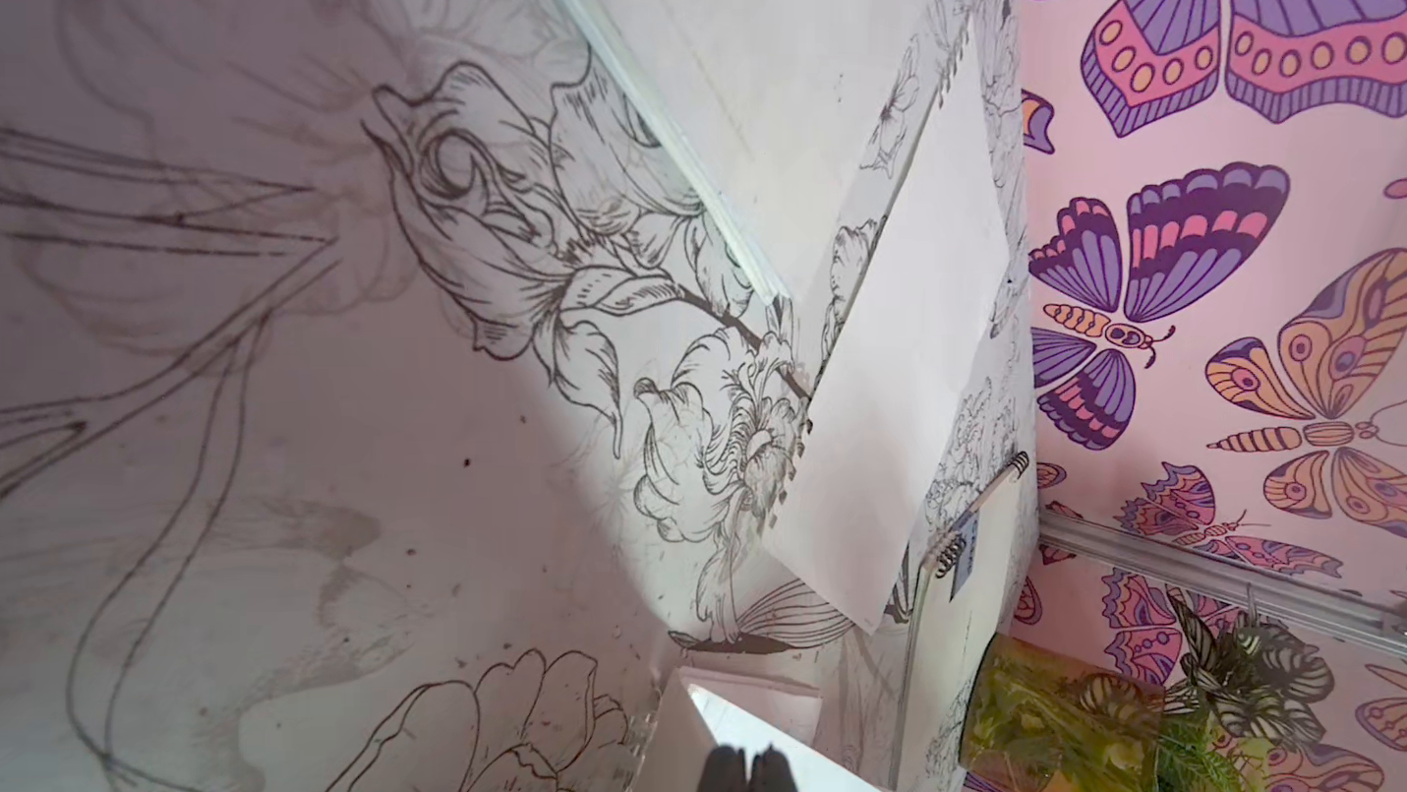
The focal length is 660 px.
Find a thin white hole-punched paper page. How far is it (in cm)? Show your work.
Location: (890, 389)
Endpoints: (815, 589), (987, 136)
Size in pixels = √((987 - 815)² + (589 - 136)²) = 485 px
Actual size ≈ 25.3 cm
Depth = focal length · actual size / size in pixels = 660 · 25.3 / 485 = 34.4 cm
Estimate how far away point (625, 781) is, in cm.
20.6
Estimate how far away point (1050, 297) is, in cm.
58.6
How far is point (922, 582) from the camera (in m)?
0.435
